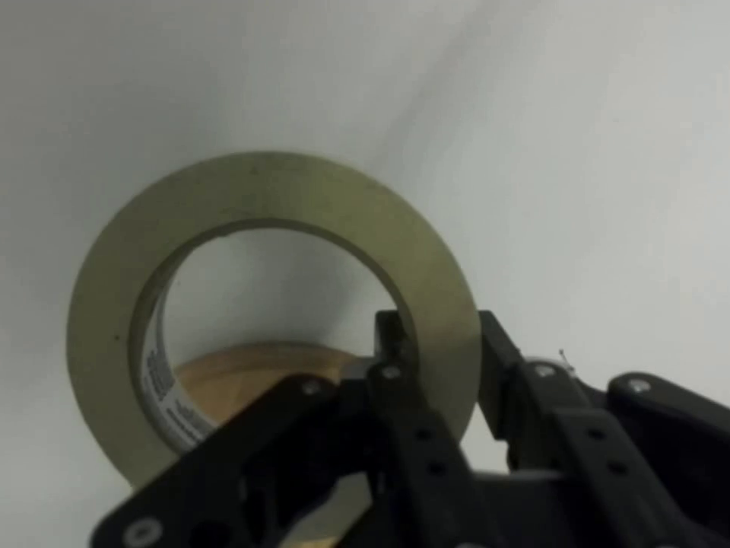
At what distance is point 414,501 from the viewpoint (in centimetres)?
8.0

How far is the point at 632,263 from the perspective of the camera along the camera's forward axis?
0.769 ft

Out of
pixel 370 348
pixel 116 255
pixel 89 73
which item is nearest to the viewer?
pixel 116 255

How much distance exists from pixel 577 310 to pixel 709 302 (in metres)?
0.05

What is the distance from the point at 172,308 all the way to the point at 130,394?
0.09 meters

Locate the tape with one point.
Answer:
(266,183)

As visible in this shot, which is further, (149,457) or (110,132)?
(110,132)

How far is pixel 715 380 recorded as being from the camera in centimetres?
27.1

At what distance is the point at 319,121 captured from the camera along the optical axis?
0.645ft

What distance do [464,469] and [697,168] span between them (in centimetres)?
17.7

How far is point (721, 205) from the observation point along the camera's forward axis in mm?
222

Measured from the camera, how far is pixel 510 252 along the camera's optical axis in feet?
0.75

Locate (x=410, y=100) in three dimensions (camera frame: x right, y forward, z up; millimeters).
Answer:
(15, 195, 60)

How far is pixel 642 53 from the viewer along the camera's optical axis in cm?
19.1

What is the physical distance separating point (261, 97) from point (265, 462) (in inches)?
5.27

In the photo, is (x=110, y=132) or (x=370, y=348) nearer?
(x=110, y=132)

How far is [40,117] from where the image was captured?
0.19 meters

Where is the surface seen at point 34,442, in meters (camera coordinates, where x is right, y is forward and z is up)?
(-0.172, 0.280, -0.088)
